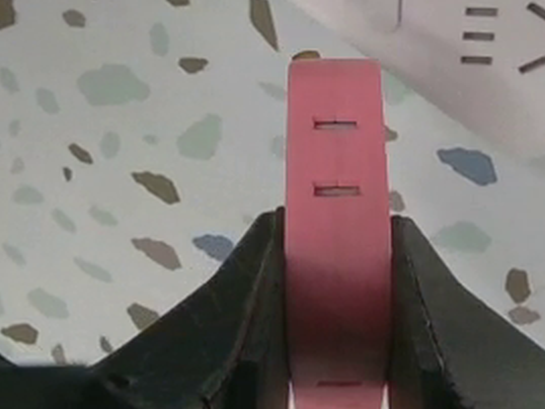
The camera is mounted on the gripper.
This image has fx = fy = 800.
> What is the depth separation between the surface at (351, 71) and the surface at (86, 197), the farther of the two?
175 mm.
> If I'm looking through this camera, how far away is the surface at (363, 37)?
192 mm.
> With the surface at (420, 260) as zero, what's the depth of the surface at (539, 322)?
154 mm.
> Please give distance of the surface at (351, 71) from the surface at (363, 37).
60 mm.
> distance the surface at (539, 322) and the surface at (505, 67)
114 mm.
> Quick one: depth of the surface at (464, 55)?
189 mm.
